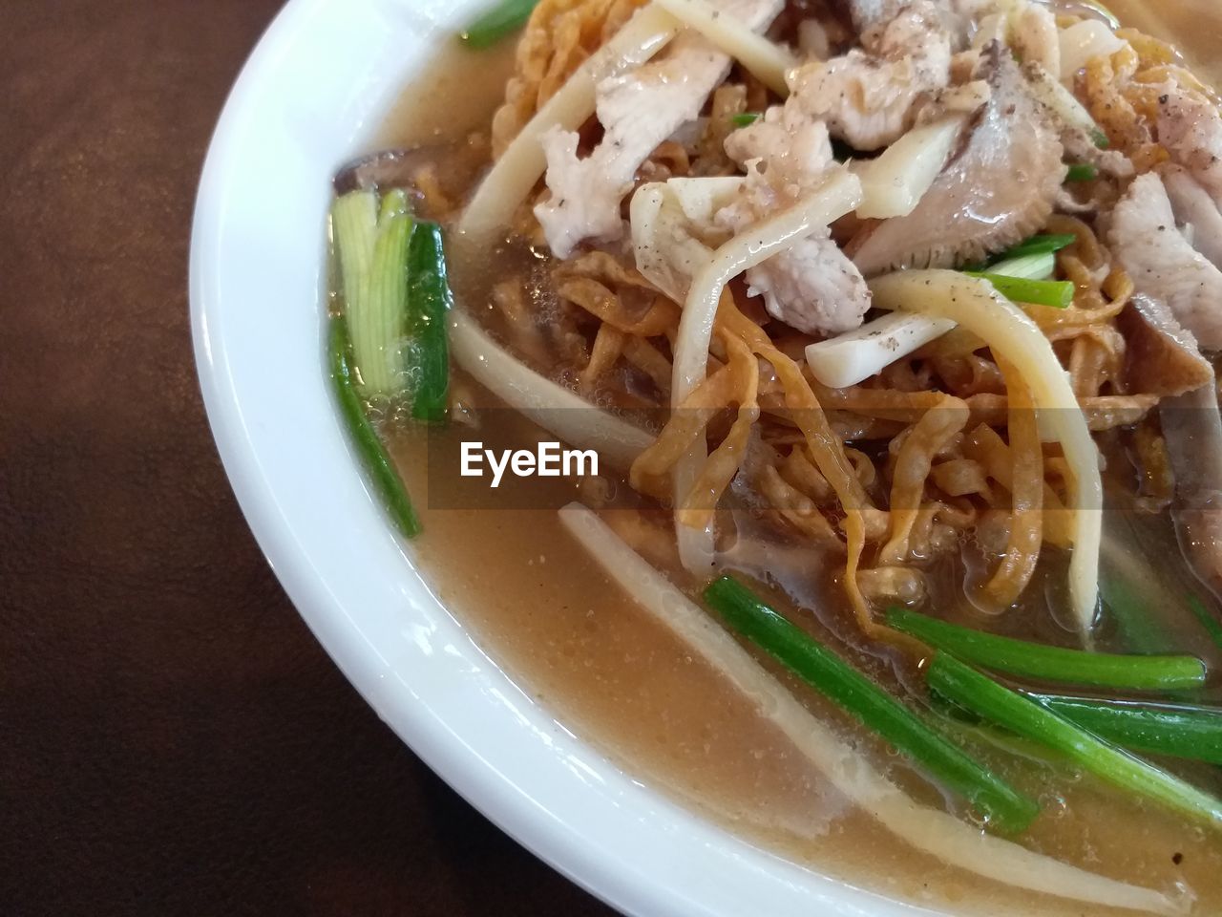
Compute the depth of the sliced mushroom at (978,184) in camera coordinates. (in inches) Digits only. 6.2
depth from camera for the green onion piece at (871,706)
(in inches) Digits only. 5.6
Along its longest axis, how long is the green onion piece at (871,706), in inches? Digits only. 1.8
